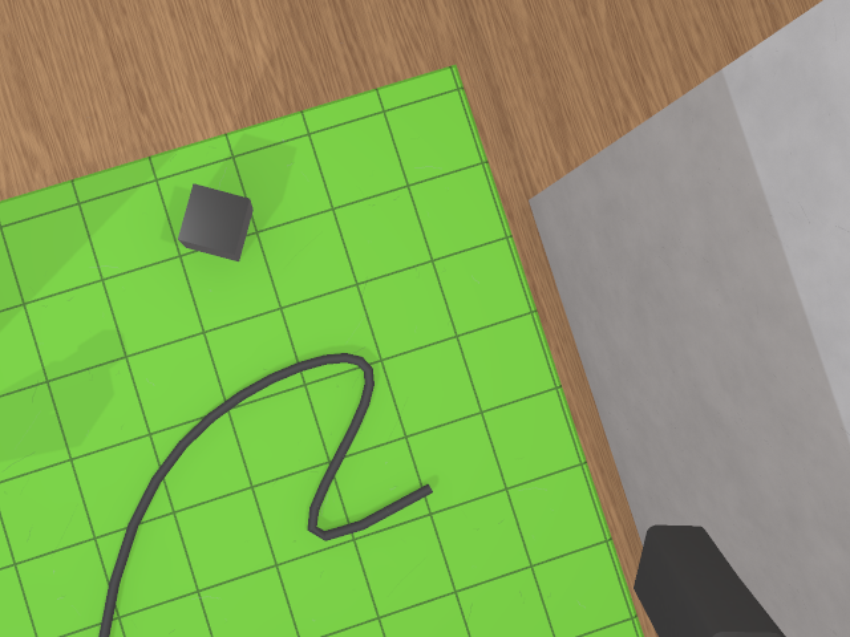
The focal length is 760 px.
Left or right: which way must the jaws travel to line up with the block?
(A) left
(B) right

A

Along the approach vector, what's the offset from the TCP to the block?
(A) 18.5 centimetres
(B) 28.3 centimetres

B

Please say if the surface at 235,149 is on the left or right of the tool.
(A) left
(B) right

A

